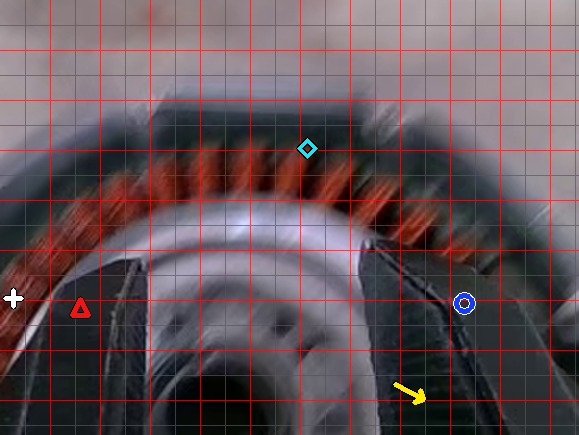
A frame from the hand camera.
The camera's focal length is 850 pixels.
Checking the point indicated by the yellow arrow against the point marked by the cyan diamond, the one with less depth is the point indicated by the yellow arrow.
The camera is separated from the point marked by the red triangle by 79 millimeters.
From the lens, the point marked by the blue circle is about 78 millimeters away.
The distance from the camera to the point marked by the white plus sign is 115 millimeters.
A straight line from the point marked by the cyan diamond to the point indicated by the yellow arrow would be 52 millimeters long.
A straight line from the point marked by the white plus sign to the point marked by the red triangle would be 41 millimeters long.
